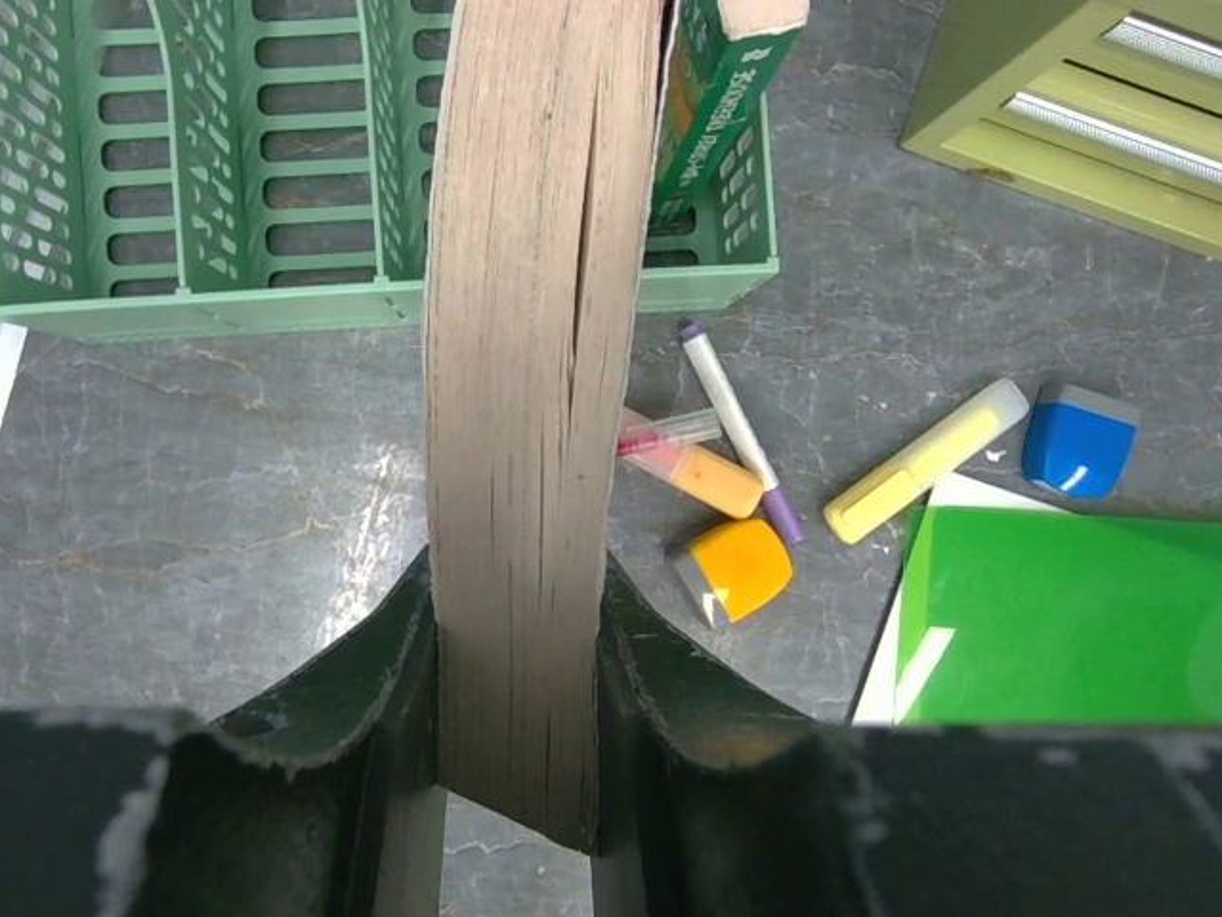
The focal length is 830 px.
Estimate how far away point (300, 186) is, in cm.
41.6
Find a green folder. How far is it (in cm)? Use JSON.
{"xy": [1104, 619], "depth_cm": 42.3}
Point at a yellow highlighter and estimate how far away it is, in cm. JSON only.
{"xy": [936, 453], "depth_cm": 41.7}
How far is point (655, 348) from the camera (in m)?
0.425
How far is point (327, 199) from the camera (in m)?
0.417
